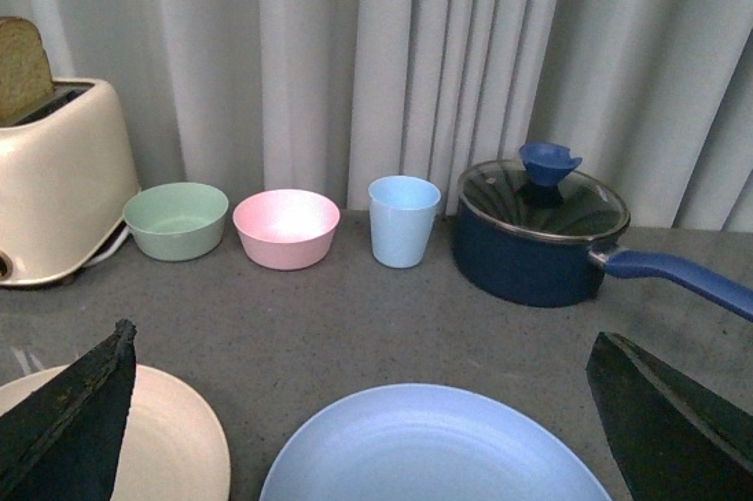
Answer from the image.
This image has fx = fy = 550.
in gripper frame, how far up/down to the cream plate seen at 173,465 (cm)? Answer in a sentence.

Shift 27 cm down.

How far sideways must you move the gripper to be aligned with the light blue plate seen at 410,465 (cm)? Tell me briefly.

Best guess: 6 cm to the right.

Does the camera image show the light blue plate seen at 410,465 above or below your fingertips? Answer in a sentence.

The light blue plate seen at 410,465 appears below the fingertips in the camera image.

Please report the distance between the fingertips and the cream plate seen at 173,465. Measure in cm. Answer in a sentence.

It's 33 cm.

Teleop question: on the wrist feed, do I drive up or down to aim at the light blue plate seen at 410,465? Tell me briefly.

Down, in its own frame.

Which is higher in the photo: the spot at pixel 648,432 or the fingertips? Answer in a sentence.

In the photo, the fingertips appear higher than the spot at pixel 648,432.

